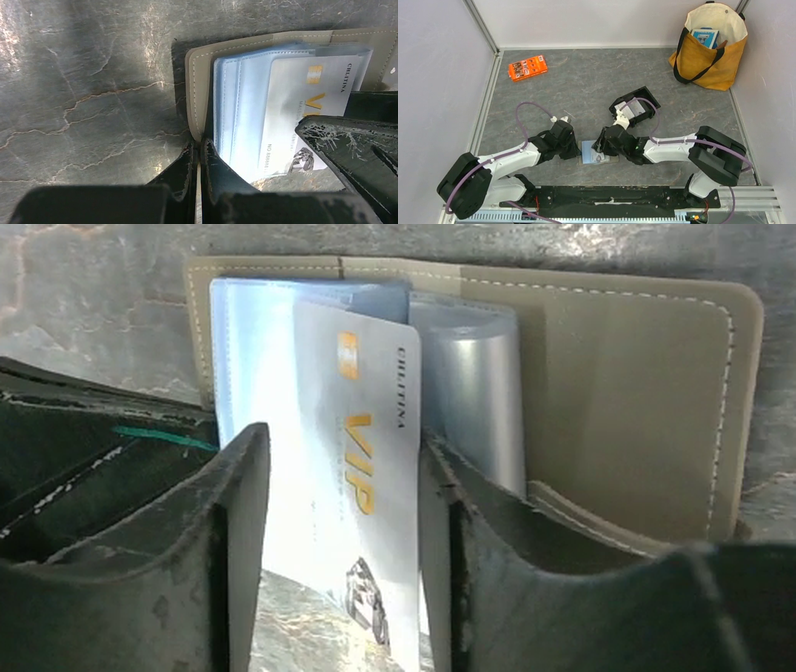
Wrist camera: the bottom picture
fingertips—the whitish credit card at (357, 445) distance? about 0.5 centimetres
